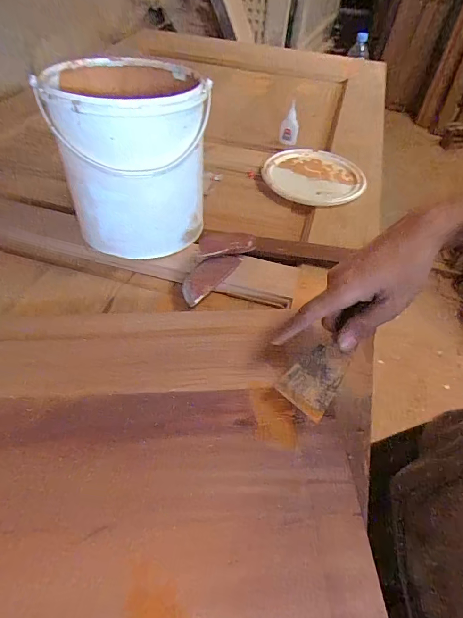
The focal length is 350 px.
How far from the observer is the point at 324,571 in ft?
0.825

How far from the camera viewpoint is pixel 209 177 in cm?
62.4

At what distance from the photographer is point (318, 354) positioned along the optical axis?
0.332 m

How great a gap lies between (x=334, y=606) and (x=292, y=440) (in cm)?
11.2

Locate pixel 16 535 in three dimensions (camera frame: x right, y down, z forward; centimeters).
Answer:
(-15.6, 16.4, 25.7)

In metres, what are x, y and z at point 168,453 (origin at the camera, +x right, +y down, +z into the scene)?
(-0.054, 0.123, 0.300)

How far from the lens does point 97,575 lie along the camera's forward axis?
24.1 centimetres

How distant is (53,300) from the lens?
1.393 ft

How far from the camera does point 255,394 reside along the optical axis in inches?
13.22

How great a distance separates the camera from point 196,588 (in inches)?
9.46

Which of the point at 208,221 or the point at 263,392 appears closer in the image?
the point at 263,392

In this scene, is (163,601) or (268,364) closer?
(163,601)

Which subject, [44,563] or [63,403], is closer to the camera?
[44,563]

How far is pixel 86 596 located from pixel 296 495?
0.161m

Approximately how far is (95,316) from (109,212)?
0.409ft

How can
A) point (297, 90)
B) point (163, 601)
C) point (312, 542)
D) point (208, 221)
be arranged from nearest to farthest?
point (163, 601), point (312, 542), point (208, 221), point (297, 90)

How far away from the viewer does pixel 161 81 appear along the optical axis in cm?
46.9

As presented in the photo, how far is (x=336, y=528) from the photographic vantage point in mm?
270

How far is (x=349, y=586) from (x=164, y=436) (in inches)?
6.90

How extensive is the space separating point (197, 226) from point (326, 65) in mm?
1084

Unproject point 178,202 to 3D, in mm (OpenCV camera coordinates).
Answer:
(-66, -134, 442)

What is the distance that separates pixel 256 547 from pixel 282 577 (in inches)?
0.97

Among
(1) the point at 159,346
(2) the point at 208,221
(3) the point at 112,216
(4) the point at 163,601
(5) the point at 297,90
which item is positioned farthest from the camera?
(5) the point at 297,90
